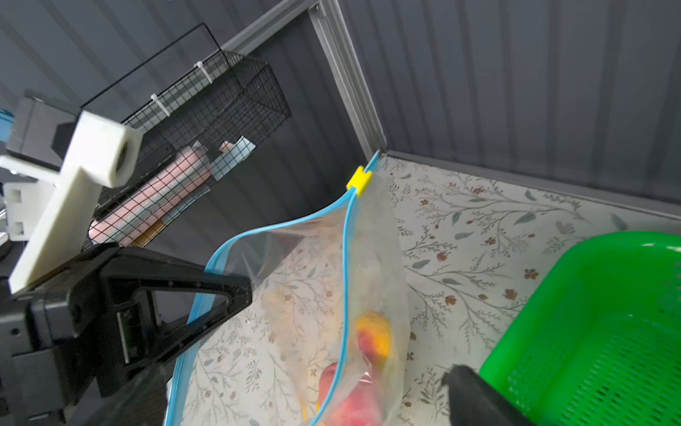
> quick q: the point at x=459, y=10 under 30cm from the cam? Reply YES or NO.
NO
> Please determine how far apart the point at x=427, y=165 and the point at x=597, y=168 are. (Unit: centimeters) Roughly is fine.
About 28cm
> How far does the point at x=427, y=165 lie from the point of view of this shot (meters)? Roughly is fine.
About 0.68m
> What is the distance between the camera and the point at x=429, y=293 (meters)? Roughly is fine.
About 0.47m
